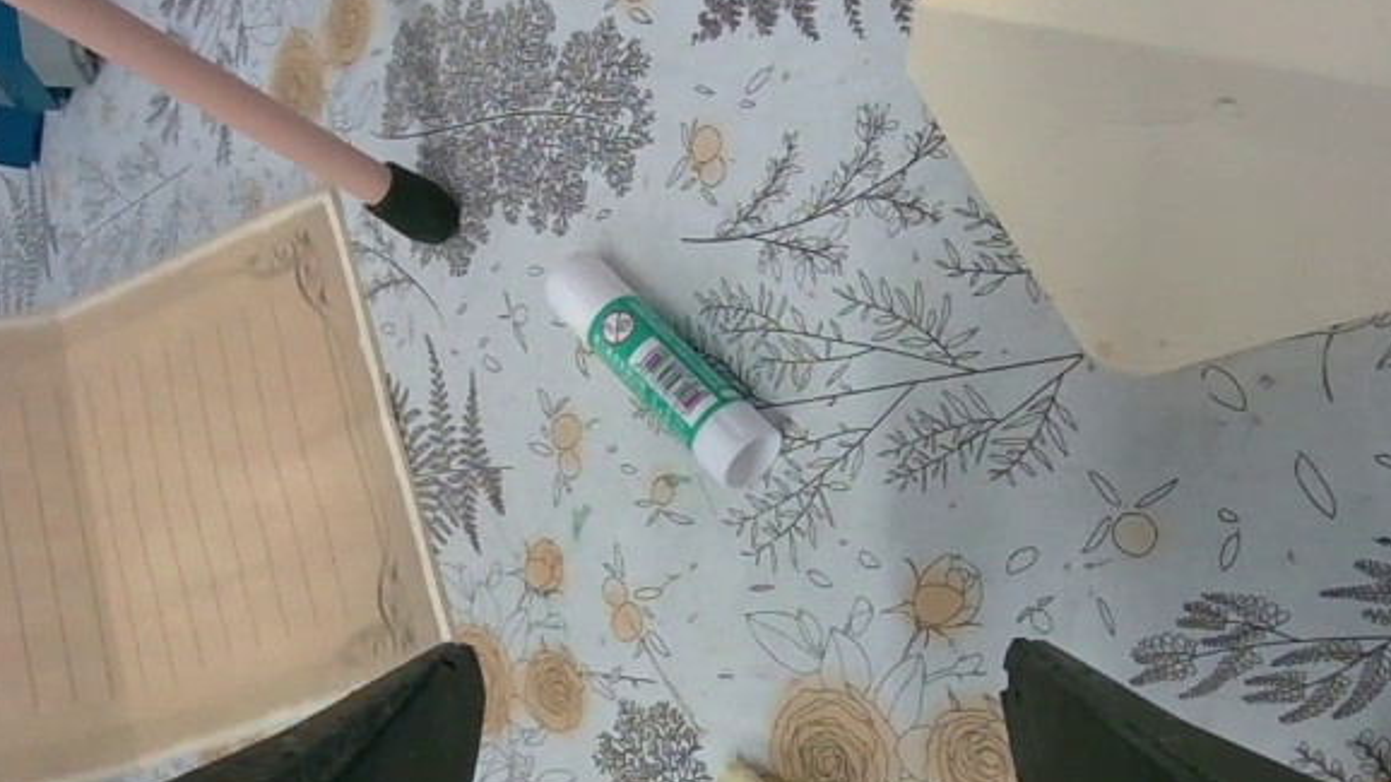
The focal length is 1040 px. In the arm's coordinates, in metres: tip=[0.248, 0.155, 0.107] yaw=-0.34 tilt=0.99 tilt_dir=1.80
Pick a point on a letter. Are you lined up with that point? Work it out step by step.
Letter: at (32, 552)
Going straight down, the gripper lands at: (1040, 587)
Error right in the picture ≈ -0.340 m
Error up in the picture ≈ -0.006 m (measured in the arm's xy plane; from this camera angle, the point appears above the landing spot)
Picture right, in the arm's axes = (cos(yaw), sin(yaw)) = (cos(-0.34), sin(-0.34)) = (0.943, -0.333)
Picture up, in the arm's axes = (-sin(yaw), cos(yaw)) = (0.333, 0.943)
Move = error right × picture right + error up × picture up = -0.340 × (0.943, -0.333) + (-0.006) × (0.333, 0.943) = (-0.323, 0.108) m
Target = tip + move = (0.248, 0.155) + (-0.323, 0.108) = (-0.075, 0.263) m
Length of the move = √((-0.323)² + 0.108²) = 0.341 m
Lined up (within 0.02 m)? 0.341 ≥ 0.02, so no
